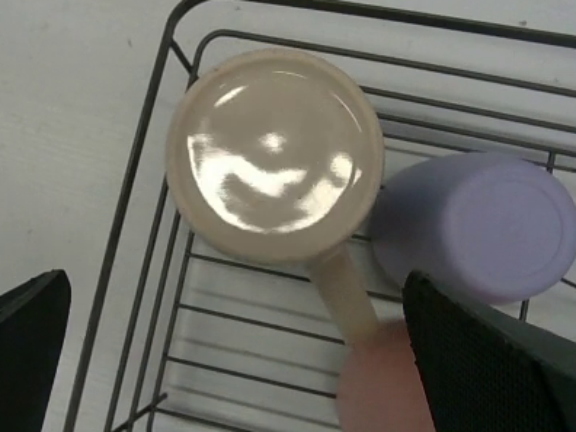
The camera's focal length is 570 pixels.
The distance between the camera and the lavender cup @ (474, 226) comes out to 22 cm.
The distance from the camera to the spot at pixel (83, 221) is 35 cm.
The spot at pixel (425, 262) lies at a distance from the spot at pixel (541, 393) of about 15 cm.
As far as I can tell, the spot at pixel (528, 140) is 35 cm from the camera.
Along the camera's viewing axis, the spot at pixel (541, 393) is 8 cm out.
